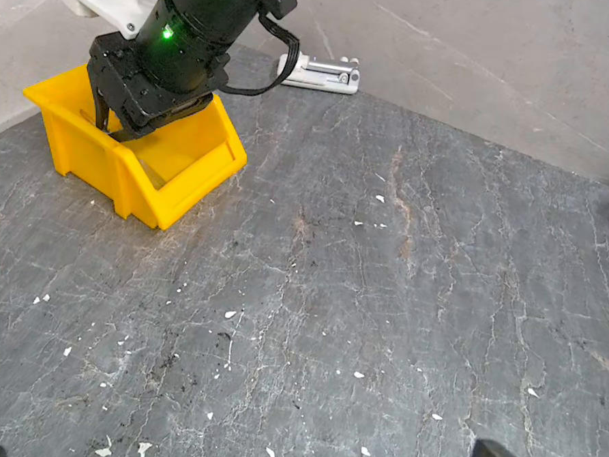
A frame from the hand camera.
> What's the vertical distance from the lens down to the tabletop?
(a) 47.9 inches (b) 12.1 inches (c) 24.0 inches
b
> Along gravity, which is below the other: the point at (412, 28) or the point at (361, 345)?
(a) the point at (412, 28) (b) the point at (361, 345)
b
